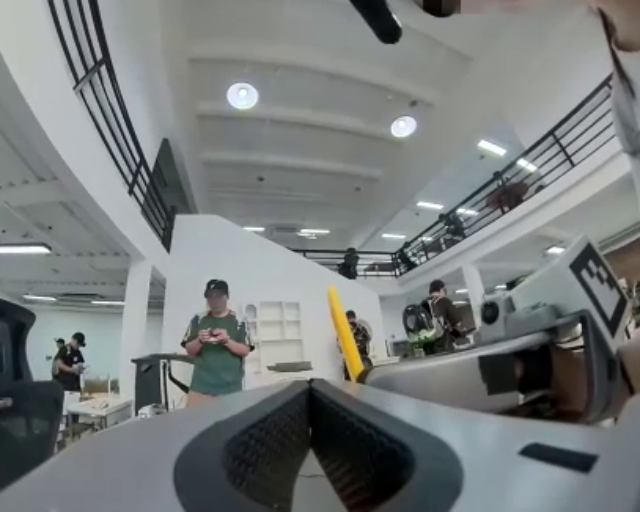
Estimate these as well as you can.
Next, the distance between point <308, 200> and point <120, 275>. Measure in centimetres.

Around 536.7 centimetres, point to point.

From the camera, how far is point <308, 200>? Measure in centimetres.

It's about 721.0 centimetres away.

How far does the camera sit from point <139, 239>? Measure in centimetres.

Roughly 250.6 centimetres from the viewpoint.

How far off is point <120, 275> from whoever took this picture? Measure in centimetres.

Depth: 345.2 centimetres.

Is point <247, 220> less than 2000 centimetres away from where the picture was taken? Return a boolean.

true

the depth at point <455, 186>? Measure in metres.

Roughly 6.370 metres from the viewpoint.

